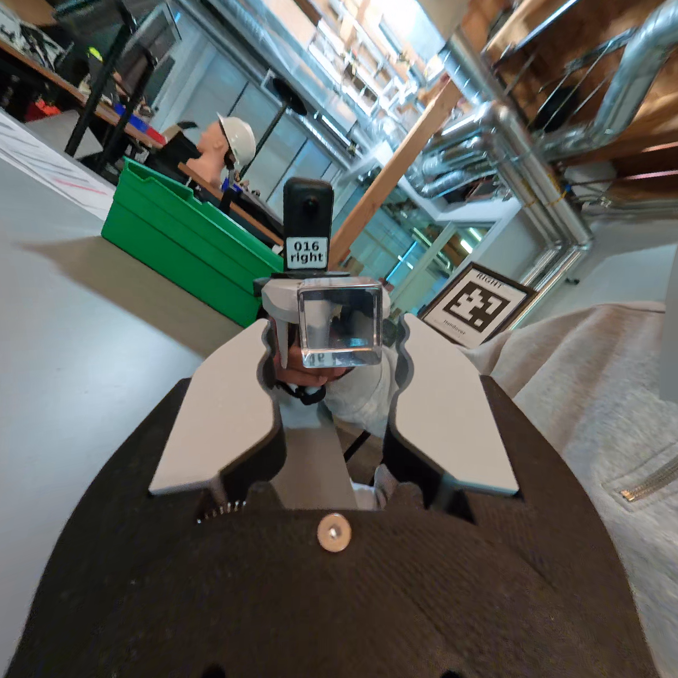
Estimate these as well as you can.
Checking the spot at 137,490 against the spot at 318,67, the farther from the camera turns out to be the spot at 318,67.
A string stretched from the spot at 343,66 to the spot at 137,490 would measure 17.2 ft.
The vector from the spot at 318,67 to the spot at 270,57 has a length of 3.5 ft.
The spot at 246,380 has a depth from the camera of 0.3 ft.
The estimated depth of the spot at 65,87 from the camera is 6.5 ft.
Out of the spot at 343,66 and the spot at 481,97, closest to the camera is the spot at 481,97.
